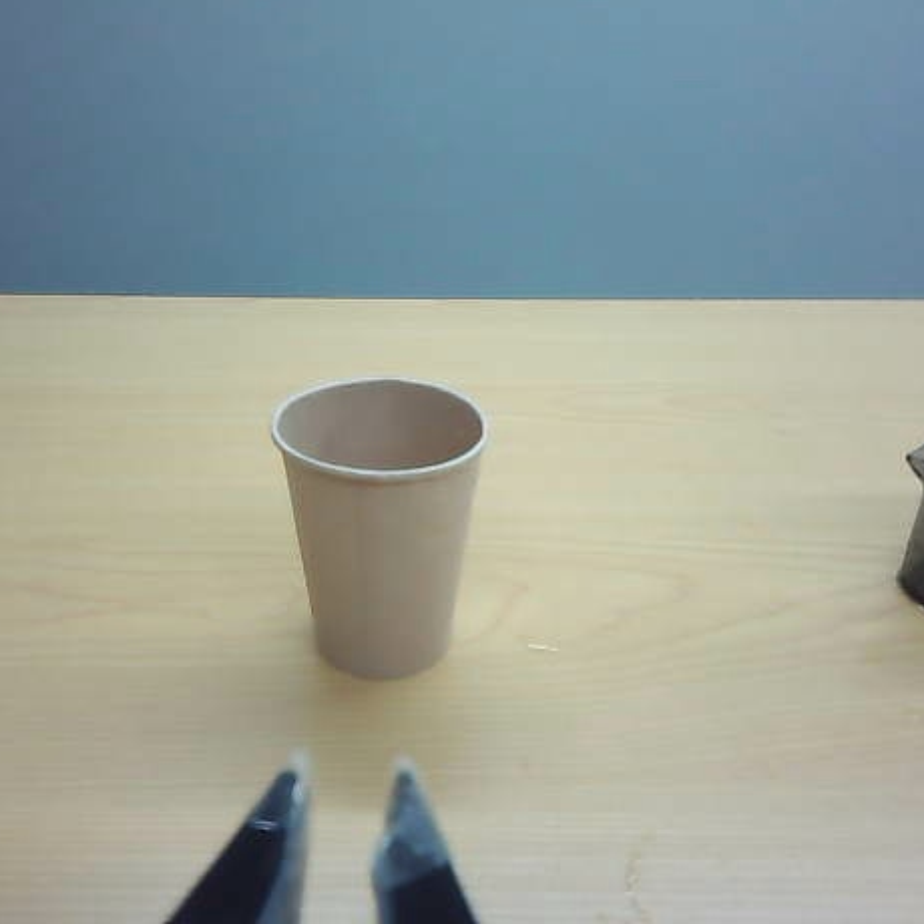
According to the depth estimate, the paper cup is 29.7 cm from the camera.
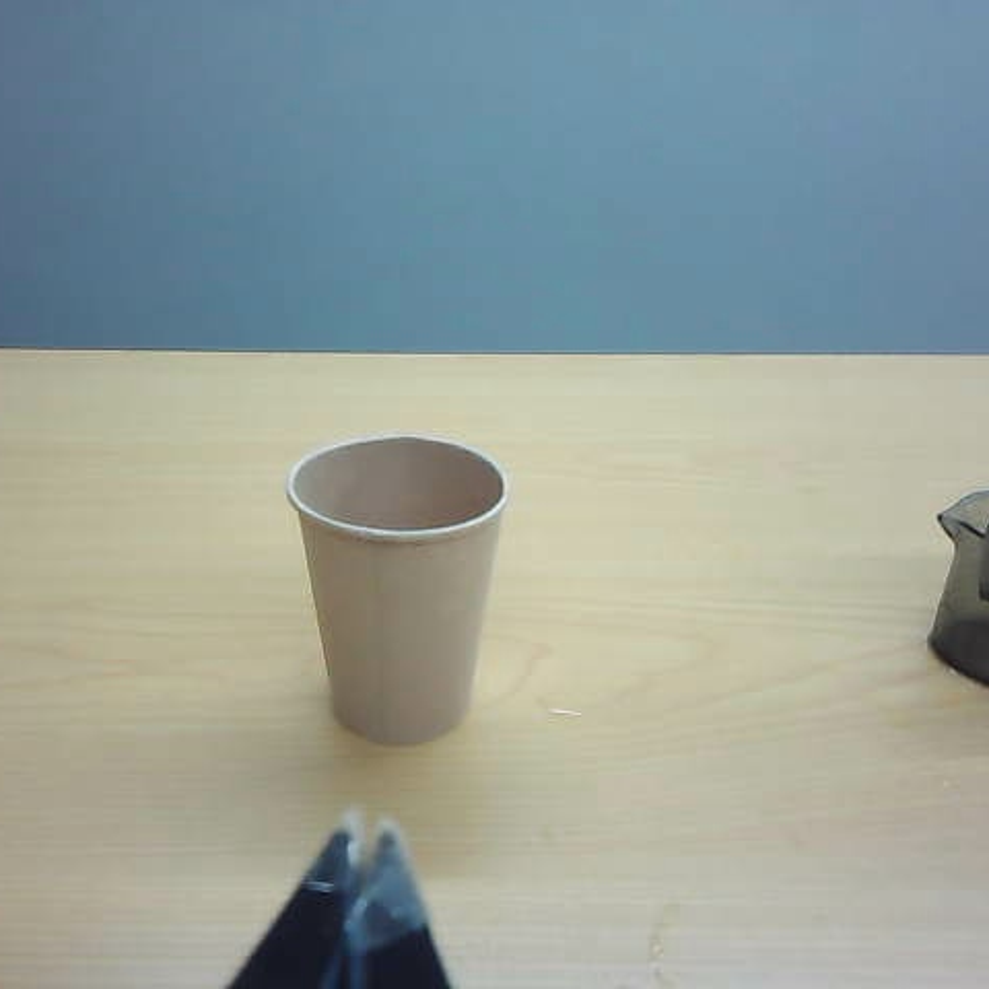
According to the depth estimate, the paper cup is 29.6 cm from the camera.
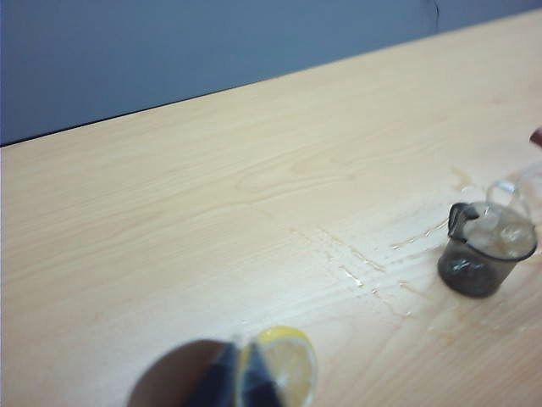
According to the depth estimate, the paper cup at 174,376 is 20.4 cm from the camera.
